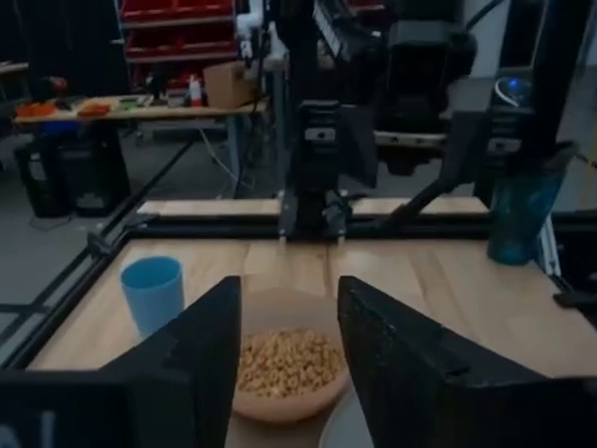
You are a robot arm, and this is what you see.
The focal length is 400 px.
**Question:** How deep is the bowl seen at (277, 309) relative to the fingertips, in the gripper's pointing direction (centimetres)?
**Answer:** 35.4cm

**Question:** In the tool frame, what's the up-or-down component of the offset to the bowl from the tool axis (centimetres)?
**Answer:** down: 21.9cm

